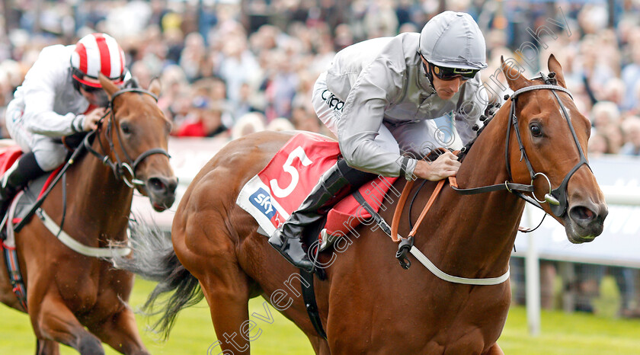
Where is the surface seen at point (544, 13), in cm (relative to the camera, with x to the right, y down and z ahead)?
(320, -234, 2297)

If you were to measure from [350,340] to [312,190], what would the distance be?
0.98m

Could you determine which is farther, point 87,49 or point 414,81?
point 87,49

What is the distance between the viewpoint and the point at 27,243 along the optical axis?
10.1 metres

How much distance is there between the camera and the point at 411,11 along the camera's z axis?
25.5 meters

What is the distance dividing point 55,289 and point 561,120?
4552mm

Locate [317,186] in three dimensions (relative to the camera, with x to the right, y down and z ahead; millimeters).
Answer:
(-13, 41, 7605)

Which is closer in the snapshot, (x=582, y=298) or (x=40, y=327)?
(x=40, y=327)

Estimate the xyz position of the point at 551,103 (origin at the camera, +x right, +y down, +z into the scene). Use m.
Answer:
(0.84, -0.27, 5.89)

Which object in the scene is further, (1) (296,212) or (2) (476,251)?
(1) (296,212)

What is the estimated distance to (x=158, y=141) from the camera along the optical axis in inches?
367

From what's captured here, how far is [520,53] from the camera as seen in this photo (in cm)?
810

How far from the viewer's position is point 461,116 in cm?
760

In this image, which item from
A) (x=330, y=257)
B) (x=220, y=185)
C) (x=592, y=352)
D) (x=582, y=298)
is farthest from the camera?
(x=582, y=298)

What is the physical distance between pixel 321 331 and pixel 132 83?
2598 millimetres

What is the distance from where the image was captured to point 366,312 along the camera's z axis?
6.97 m

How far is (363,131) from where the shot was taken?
679 cm

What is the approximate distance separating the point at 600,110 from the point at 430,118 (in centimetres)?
913

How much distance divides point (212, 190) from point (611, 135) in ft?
26.1

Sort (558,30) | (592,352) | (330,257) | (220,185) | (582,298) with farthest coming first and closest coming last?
(558,30), (582,298), (592,352), (220,185), (330,257)

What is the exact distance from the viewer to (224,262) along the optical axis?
860cm

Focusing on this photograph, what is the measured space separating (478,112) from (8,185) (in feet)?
13.2

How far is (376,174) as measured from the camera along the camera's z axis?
24.1 feet
